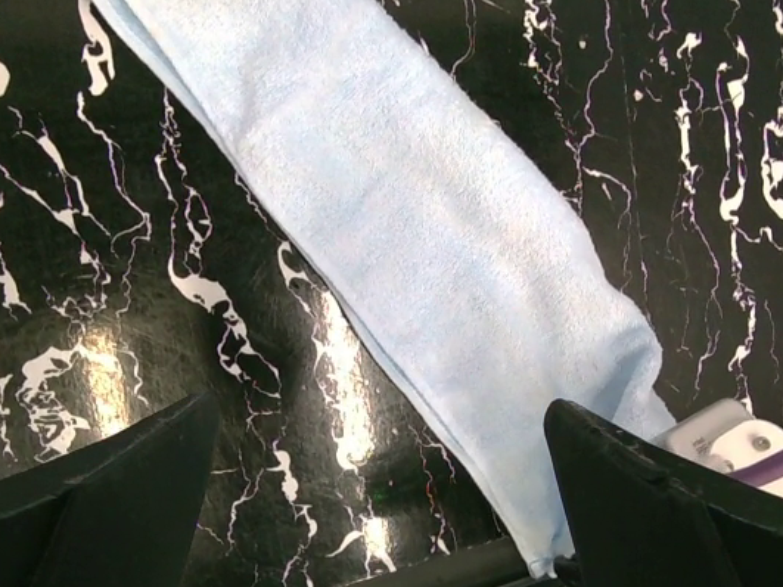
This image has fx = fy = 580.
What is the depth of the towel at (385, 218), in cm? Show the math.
Actual span ≈ 12.4 cm
Edges: (318, 270), (501, 130)
Span in the image = √((501 - 318)² + (270 - 130)²) = 230 px
Depth = focal length × actual span / span in the image = 580 × 12.4 / 230 = 31.3 cm
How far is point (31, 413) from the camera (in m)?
0.273
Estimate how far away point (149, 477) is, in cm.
10.4
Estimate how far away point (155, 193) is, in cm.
28.2
